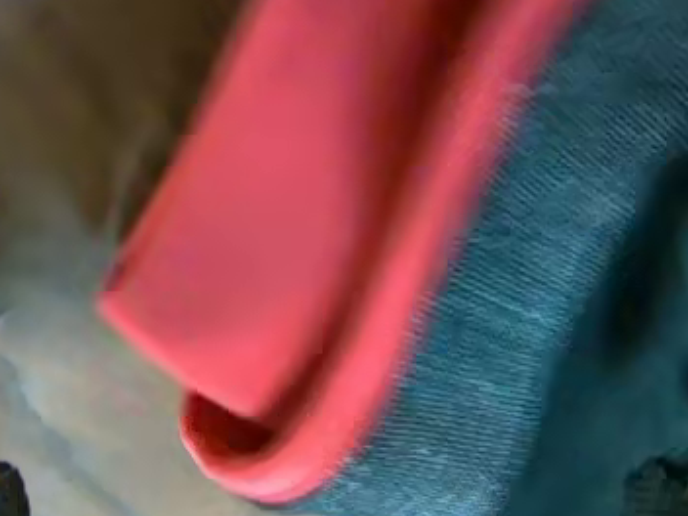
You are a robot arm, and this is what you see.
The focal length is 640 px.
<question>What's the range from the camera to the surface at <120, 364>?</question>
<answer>14.0 centimeters</answer>
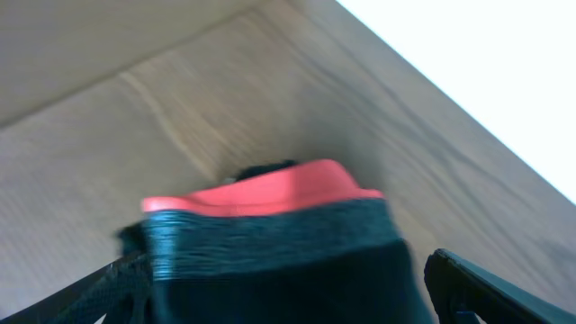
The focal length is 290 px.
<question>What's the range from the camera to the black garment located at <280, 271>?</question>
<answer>22.8 centimeters</answer>
